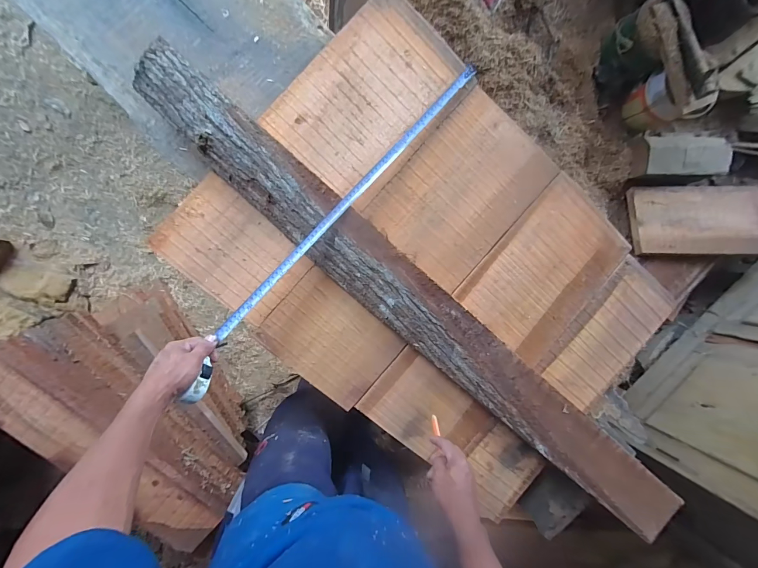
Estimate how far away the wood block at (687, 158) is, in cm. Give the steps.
Edges: (631, 156), (733, 153)
Real size: about 35.3 cm
Size in the image = sqrt((733 - 631)^2 + (156 - 153)^2) = 102 px
Focal length: about 340 px
Distance from the camera = focal length * real size / size in the image = 340 * 35.3 / 102 = 117.7 cm
